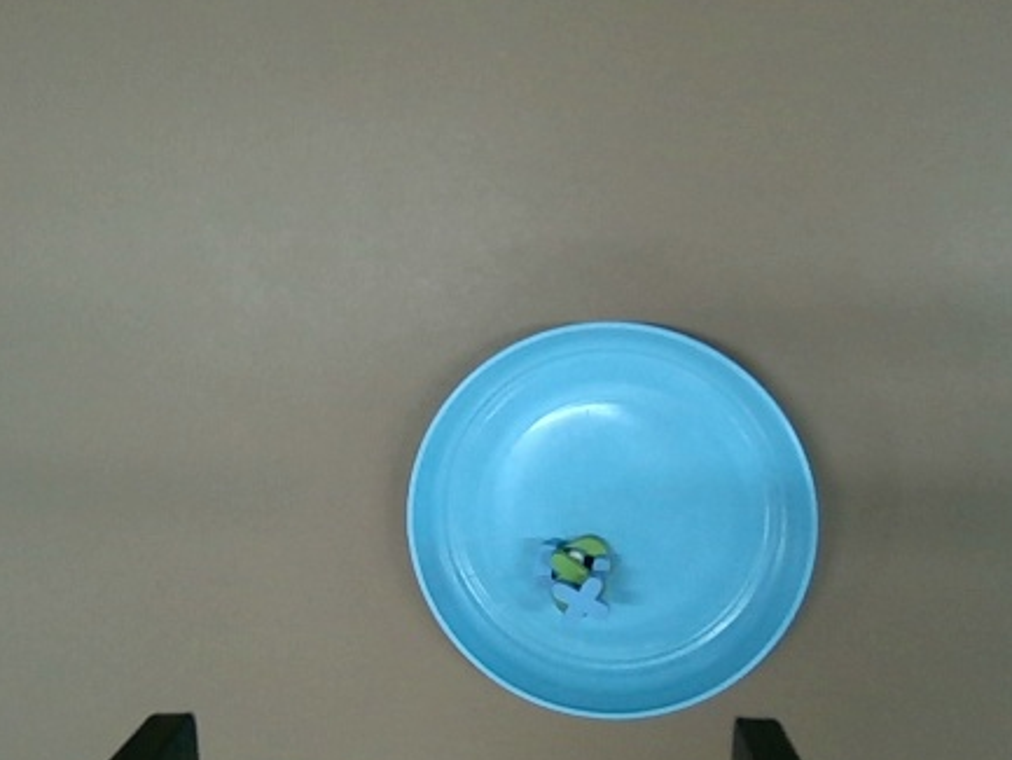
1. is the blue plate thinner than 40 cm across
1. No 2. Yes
2. Yes
